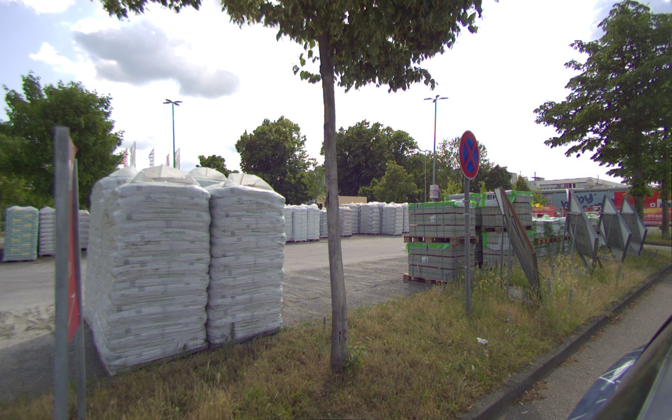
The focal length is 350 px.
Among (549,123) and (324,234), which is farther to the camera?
(324,234)

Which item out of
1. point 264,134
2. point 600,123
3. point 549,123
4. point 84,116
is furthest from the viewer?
point 264,134

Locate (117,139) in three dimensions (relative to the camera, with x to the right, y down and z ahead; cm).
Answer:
(-1009, -300, 1638)

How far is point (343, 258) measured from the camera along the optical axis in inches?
458

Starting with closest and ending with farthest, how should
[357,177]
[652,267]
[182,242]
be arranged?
[182,242] < [652,267] < [357,177]

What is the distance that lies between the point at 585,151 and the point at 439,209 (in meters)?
10.1

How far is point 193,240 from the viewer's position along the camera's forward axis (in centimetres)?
325

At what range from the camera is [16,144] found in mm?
14014

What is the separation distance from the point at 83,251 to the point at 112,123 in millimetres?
18513

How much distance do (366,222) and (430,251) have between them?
17279 mm

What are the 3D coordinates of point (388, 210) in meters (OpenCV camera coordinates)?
(3.87, 0.27, 23.68)

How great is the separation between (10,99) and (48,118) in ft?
4.35

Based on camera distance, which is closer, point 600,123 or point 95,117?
point 600,123

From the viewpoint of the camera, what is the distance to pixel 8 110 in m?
13.9

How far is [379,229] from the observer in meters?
23.9

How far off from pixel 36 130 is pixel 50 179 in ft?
6.31

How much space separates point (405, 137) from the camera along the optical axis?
2997 inches

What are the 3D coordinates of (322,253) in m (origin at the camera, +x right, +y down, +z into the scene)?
(-0.33, 1.74, 13.19)

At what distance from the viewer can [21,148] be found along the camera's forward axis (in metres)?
13.8

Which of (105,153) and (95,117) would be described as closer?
(95,117)

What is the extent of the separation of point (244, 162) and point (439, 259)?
6265cm

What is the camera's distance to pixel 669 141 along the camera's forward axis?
1475cm

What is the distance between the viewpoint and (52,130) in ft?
44.7
